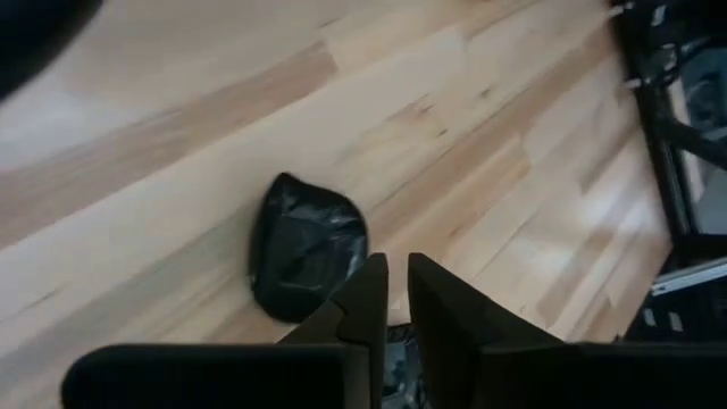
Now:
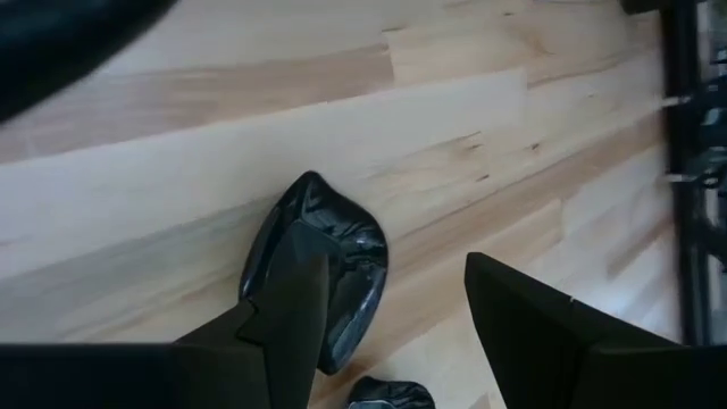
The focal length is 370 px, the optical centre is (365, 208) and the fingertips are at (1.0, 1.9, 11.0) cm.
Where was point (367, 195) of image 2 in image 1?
[337, 179]
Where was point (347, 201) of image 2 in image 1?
[319, 190]
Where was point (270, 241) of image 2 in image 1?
[264, 238]
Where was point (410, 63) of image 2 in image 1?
[350, 50]
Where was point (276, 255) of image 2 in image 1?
[271, 248]
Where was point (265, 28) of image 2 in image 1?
[212, 58]
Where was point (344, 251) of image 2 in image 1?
[328, 231]
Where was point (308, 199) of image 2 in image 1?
[286, 199]
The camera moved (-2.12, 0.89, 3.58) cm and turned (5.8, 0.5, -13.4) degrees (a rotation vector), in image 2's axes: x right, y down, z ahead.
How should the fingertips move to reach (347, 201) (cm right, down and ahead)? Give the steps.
Same point in image 1: (319, 190)
Lens distortion: small
Without the rotation = (319, 190) rotated by (-5.8, -0.5, 13.4) degrees = (317, 217)
Parallax in x = 317 − 347 = -30 px
Pixels from centre = 317 − 365 = -48 px
Depth = (focal length × move right − pixels from centre × move ahead) ÷ parallax = (370 × (-2.12) − (-48) × 3.58) ÷ (-30) = (-784.4 − (-171.84)) ÷ (-30) = -612.56 ÷ (-30) = 20.4 cm
Right of the camera = (x − centre x) × depth ÷ focal length = (347 − 365) × 20.4 ÷ 370 = -1.0 cm
Down from the camera = (y − centre y) × depth ÷ focal length = (201 − 208) × 20.4 ÷ 370 = -0.4 cm
From the fingertips = (right, down, depth) − fingertips = (-1.0, -0.4, 20.4) − (1.0, 1.9, 11.0) = (-2.0, -2.3, 9.4) cm
Between the fingers? no
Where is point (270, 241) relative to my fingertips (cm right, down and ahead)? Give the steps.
Same point in image 1: (264, 238)
Lens distortion: small
Without the rotation = (264, 238) rotated by (-5.8, -0.5, 13.4) degrees = (251, 251)
Parallax in x = 251 − 270 = -19 px
Pixels from centre = 251 − 365 = -114 px
Depth = (focal length × move right − pixels from centre × move ahead) ÷ parallax = (370 × (-2.12) − (-114) × 3.58) ÷ (-19) = (-784.4 − (-408.12)) ÷ (-19) = -376.28 ÷ (-19) = 19.8 cm
Right of the camera = (x − centre x) × depth ÷ focal length = (270 − 365) × 19.8 ÷ 370 = -5.1 cm
Down from the camera = (y − centre y) × depth ÷ focal length = (241 − 208) × 19.8 ÷ 370 = 1.8 cm
From the fingertips = (right, down, depth) − fingertips = (-5.1, 1.8, 19.8) − (1.0, 1.9, 11.0) = (-6.1, -0.1, 8.8) cm
Between the fingers? no
